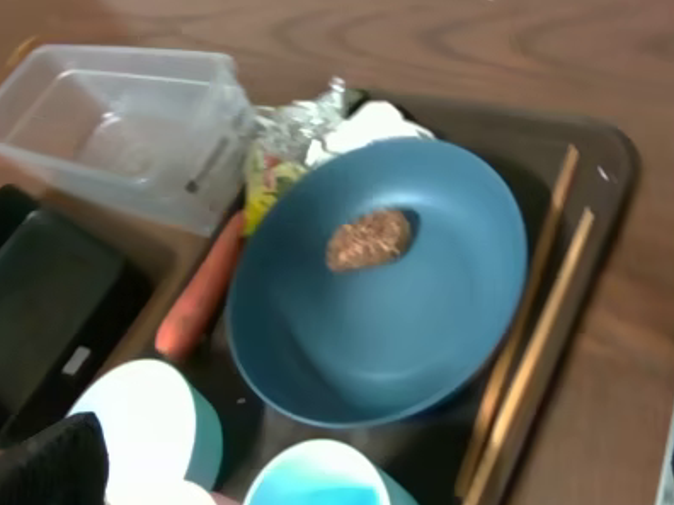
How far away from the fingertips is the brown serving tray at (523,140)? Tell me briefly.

Measured from the fingertips, the brown serving tray at (523,140) is 35.2 centimeters away.

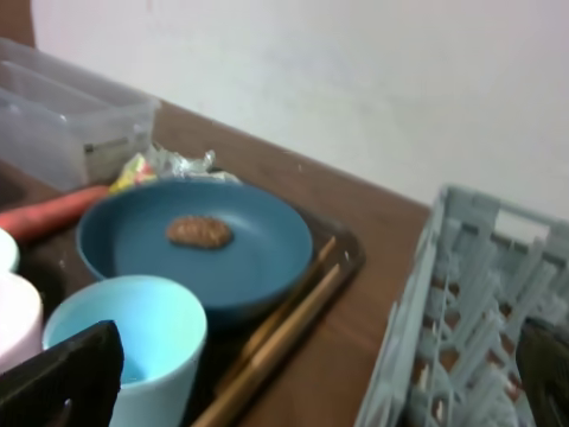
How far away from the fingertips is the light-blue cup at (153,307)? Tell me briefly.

Measured from the fingertips, the light-blue cup at (153,307) is 17.6 centimeters away.

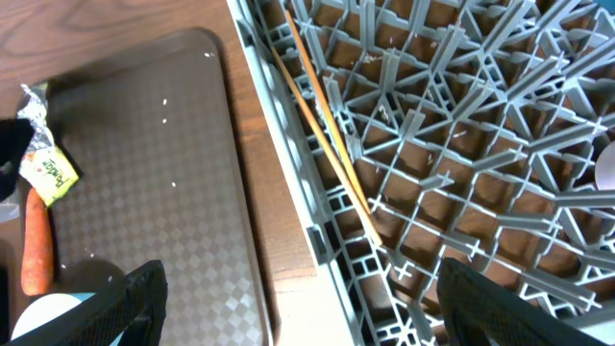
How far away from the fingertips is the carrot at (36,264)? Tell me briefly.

Measured from the fingertips, the carrot at (36,264) is 42.5 centimeters away.

